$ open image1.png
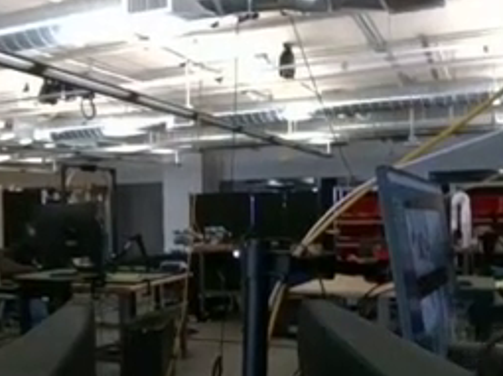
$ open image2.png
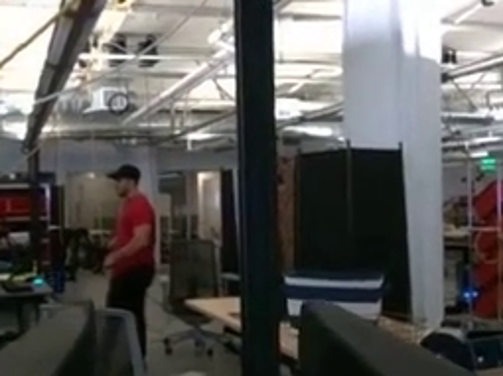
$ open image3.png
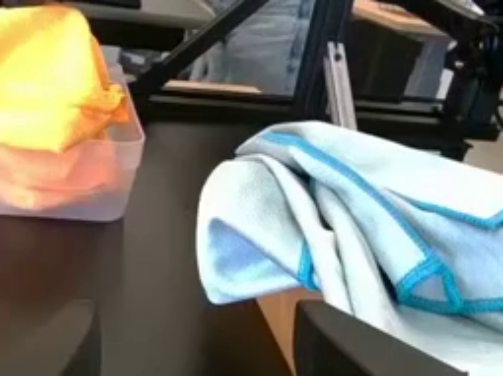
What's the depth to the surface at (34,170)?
0.44 meters.
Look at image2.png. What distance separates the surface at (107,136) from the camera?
5.61 meters.
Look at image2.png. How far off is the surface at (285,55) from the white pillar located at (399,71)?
1.36 meters.
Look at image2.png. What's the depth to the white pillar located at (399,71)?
4.36 meters.
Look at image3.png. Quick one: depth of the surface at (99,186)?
0.46 meters.
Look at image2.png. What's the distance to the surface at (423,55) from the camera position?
4.51 meters.
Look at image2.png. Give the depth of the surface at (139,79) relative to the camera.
5.68 meters.
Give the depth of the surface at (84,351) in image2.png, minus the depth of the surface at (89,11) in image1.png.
-4.04 meters.
